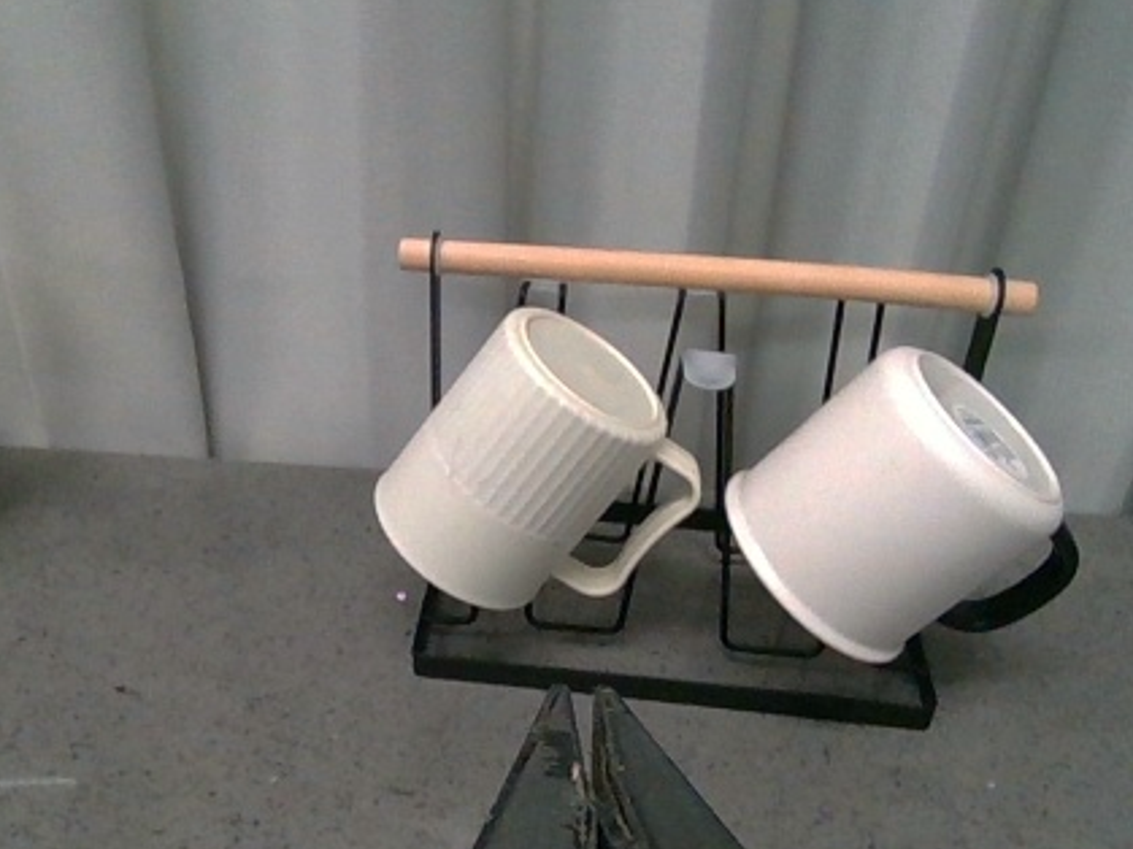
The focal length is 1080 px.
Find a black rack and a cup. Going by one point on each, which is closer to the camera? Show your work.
Black rack: at (636, 642), depth ≈ 49.5 cm
Cup: at (539, 433), depth ≈ 39.0 cm
Comparison: 39.0 < 49.5
Closer to the camera: cup
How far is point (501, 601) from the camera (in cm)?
43.3
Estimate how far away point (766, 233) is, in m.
0.559
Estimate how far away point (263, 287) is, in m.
0.573
